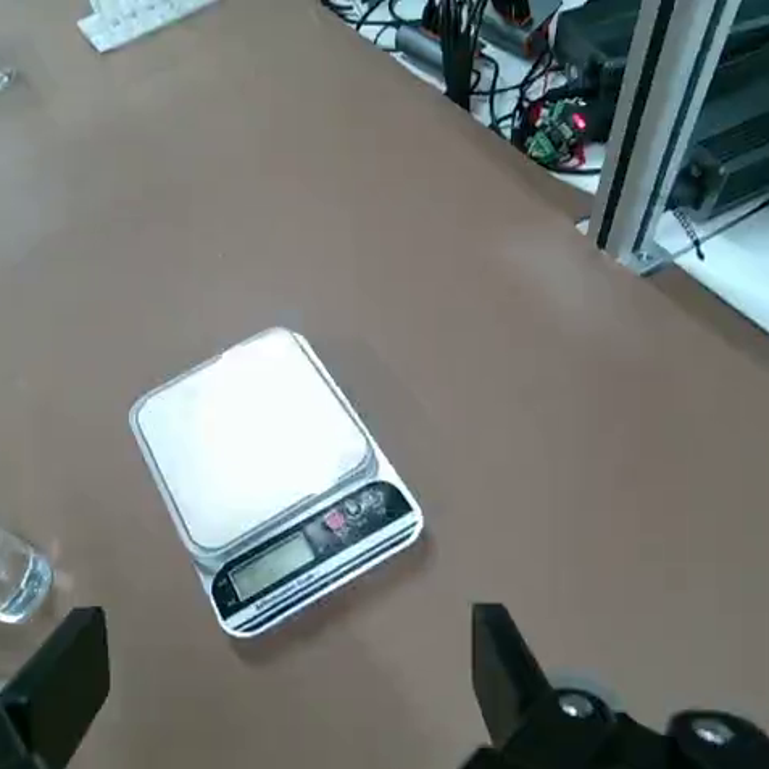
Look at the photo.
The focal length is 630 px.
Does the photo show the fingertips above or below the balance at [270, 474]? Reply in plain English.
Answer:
The fingertips appear below the balance at [270, 474] in the photo.
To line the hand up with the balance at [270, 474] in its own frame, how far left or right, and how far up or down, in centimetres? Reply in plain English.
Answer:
To center the balance at [270, 474] on the tool axis, the gripper moves 3.3 cm to the left and 3.4 cm down.
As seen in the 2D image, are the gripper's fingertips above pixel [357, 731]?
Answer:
Yes.
